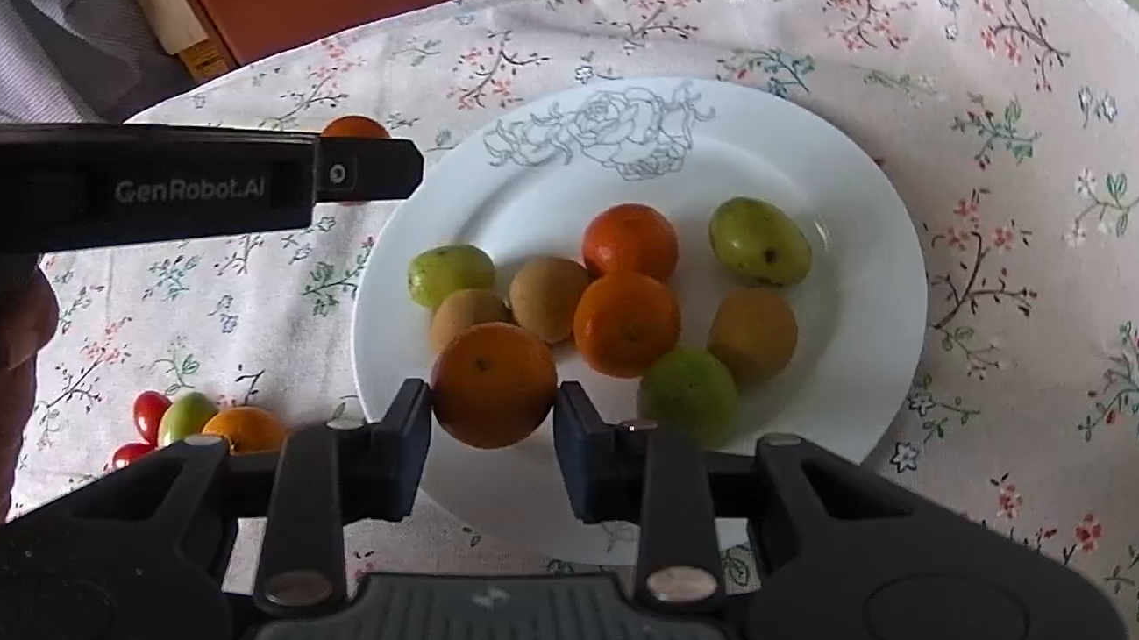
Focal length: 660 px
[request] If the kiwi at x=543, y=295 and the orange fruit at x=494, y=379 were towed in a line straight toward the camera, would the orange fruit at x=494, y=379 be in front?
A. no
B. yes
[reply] B. yes
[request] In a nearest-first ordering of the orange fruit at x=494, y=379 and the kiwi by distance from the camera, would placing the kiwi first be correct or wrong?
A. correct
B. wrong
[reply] B. wrong
